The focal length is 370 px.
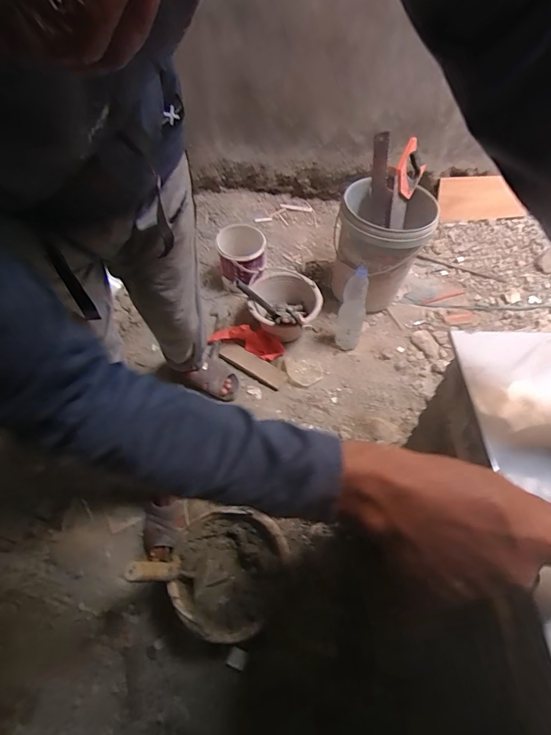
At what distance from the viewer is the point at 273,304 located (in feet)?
4.64

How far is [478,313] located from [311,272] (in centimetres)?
70.2

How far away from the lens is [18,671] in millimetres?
838

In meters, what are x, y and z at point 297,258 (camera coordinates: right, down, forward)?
(0.100, -0.492, 1.669)

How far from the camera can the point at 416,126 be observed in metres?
1.62

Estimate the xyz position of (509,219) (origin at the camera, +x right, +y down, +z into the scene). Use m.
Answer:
(1.128, -0.713, 1.781)

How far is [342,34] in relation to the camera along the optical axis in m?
1.30

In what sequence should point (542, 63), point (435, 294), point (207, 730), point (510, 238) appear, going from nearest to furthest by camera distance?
1. point (542, 63)
2. point (207, 730)
3. point (435, 294)
4. point (510, 238)

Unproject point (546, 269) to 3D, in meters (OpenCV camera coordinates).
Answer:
(1.192, -0.429, 1.619)

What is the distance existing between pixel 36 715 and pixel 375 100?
6.862 ft

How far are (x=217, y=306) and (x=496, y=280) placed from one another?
3.928ft

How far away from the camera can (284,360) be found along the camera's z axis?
132.8 cm

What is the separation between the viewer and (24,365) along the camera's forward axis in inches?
8.81

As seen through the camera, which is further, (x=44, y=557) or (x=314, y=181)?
(x=314, y=181)

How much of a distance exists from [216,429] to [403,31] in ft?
5.83

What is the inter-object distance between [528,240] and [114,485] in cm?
198.6

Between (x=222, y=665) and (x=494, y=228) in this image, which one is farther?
(x=494, y=228)

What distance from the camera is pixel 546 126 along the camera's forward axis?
23.6cm

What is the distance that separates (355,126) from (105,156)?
1413 mm

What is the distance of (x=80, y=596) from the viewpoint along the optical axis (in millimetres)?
931

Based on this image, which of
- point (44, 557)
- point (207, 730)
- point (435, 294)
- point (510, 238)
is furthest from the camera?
point (510, 238)

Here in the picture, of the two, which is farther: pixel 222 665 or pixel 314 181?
pixel 314 181

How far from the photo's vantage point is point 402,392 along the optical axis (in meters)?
1.27
